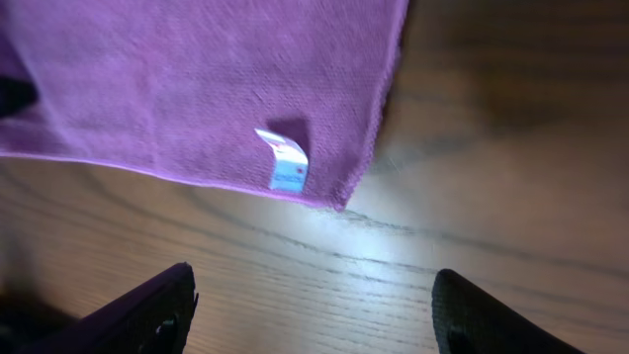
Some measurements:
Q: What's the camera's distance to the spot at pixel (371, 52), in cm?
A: 14.3 centimetres
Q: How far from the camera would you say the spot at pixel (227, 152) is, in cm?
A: 18.5 centimetres
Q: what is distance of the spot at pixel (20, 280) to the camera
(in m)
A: 0.319 metres
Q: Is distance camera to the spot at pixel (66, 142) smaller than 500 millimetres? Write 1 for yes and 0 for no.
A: 1
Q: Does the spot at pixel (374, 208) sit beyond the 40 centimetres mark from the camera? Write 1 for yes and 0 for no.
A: 0
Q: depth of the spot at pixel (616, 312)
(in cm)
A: 13.9 centimetres
